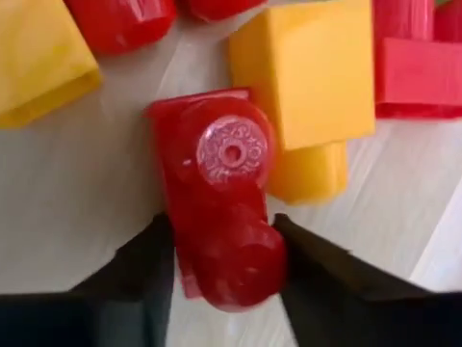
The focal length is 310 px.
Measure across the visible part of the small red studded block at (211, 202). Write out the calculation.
Actual size ≈ 2.8 cm
Opposite edges: (167, 212), (264, 192)
Apparent size = √((264 - 167)² + (212 - 192)²) = 99 px
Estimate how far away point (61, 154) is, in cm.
9.8
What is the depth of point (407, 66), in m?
0.086
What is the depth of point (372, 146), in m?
0.123
